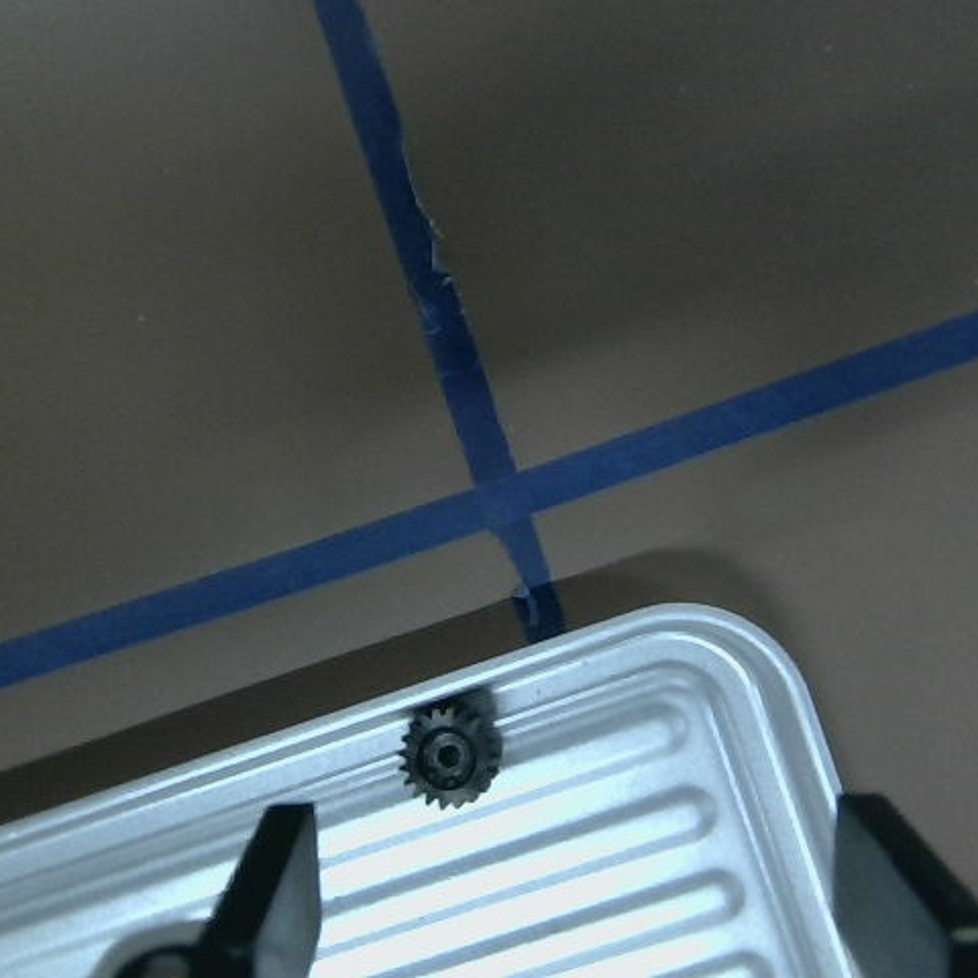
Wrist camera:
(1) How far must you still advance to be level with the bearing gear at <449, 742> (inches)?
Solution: 1.8 inches or so.
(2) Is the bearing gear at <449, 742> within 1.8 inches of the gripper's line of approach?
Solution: yes
